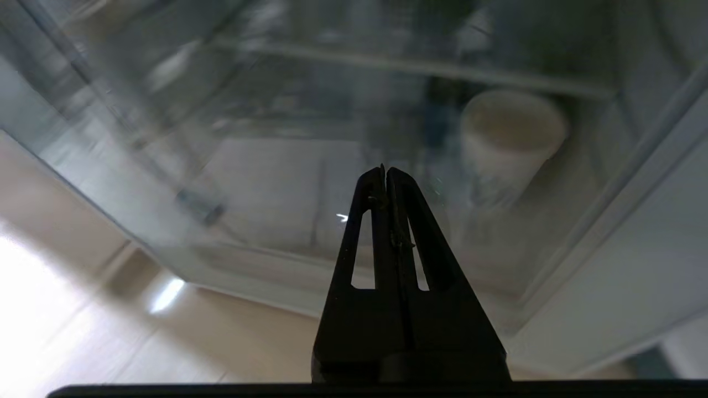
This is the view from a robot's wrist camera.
between pixel (567, 125) and pixel (219, 336) which is further from camera
pixel (219, 336)
Pixel (268, 327) is further than pixel (550, 176) by how much? Round it.
approximately 6cm
In this image, is pixel (168, 328) over 79cm away from the camera? Write 1 for yes and 0 for no.
0
Guess how far pixel (300, 350) is from the lens. Round it.
approximately 35cm
